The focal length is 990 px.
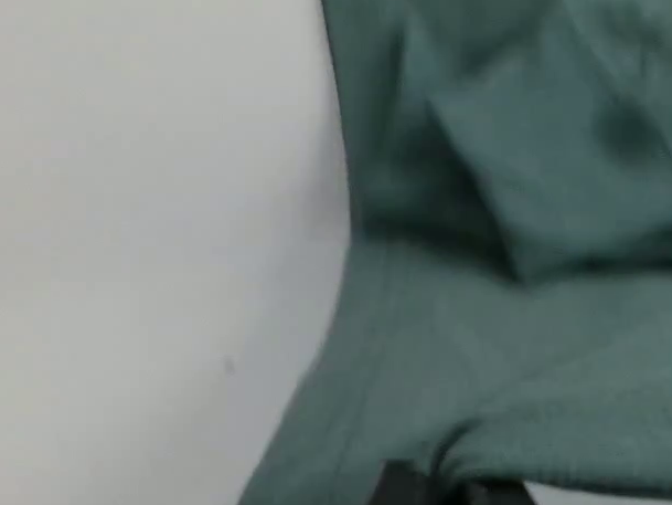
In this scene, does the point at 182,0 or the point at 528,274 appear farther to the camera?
the point at 182,0

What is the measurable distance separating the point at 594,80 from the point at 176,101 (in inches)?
6.03

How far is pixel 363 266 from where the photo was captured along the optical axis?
344 mm

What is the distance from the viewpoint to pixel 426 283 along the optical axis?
0.334 m

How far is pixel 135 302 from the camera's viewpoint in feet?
1.212

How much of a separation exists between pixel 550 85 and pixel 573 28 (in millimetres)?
20

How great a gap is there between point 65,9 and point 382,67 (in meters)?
0.130

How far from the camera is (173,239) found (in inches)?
14.49

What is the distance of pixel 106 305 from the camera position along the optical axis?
373 millimetres

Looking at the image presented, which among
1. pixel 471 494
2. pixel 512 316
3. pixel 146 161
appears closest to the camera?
pixel 471 494

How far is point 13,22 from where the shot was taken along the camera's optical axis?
403 millimetres

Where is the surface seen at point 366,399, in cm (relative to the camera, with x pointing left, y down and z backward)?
(-1.0, 4.8, -32.4)

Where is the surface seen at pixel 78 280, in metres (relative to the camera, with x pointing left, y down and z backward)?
(0.094, 0.010, -0.378)

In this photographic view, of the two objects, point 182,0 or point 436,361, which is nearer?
point 436,361

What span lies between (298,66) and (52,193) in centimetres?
10.6

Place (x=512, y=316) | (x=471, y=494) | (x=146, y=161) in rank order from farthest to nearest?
(x=146, y=161) > (x=512, y=316) > (x=471, y=494)

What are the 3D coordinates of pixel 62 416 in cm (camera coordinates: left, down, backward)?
(9.9, 6.0, -37.1)

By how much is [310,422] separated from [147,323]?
0.244ft

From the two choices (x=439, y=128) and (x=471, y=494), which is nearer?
(x=471, y=494)

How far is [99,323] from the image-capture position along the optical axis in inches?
14.66

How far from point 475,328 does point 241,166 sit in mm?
106

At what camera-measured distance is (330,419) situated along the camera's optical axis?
329 millimetres

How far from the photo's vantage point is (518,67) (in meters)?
0.322
